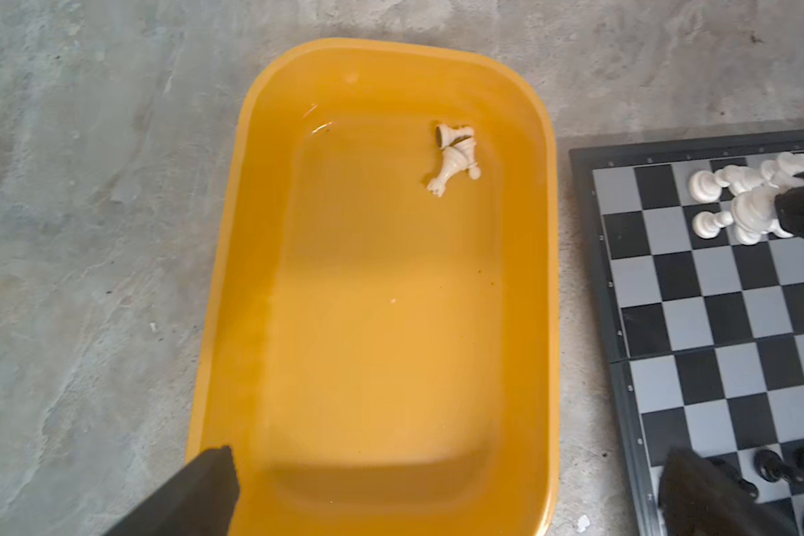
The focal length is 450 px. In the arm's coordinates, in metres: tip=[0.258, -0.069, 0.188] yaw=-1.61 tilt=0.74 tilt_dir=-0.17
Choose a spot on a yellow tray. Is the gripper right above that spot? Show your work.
Yellow tray: at (377, 389)
Going straight down, the gripper lands at: (406, 390)
Error right in the image ≈ -0.017 m
Error up in the image ≈ 0.000 m
Image right, in the arm's axes = (cos(yaw), sin(yaw)) = (cos(-1.61), sin(-1.61)) = (-0.039, -0.999)
Image up, in the arm's axes = (-sin(yaw), cos(yaw)) = (0.999, -0.039)
Move = error right * image right + error up * image up = -0.017 * (-0.039, -0.999) + 0.000 * (0.999, -0.039) = (0.001, 0.017) m
New position = tip + move = (0.258, -0.069) + (0.001, 0.017) = (0.259, -0.052) m
Length of the move = sqrt(0.001^2 + 0.017^2) = 0.017 m
Lined up (within 0.02 m)? 0.017 < 0.02, so yes
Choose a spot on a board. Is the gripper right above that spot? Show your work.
Board: at (775, 346)
Going straight down, the gripper lands at: (406, 390)
Error right in the image ≈ 0.226 m
Error up in the image ≈ 0.021 m
Image right, in the arm's axes = (cos(yaw), sin(yaw)) = (cos(-1.61), sin(-1.61)) = (-0.039, -0.999)
Image up, in the arm's axes = (-sin(yaw), cos(yaw)) = (0.999, -0.039)
Move = error right * image right + error up * image up = 0.226 * (-0.039, -0.999) + 0.021 * (0.999, -0.039) = (0.012, -0.227) m
New position = tip + move = (0.258, -0.069) + (0.012, -0.227) = (0.270, -0.296) m
Length of the move = sqrt(0.012^2 + (-0.227)^2) = 0.227 m
Lined up (within 0.02 m)? 0.227 >= 0.02, so no
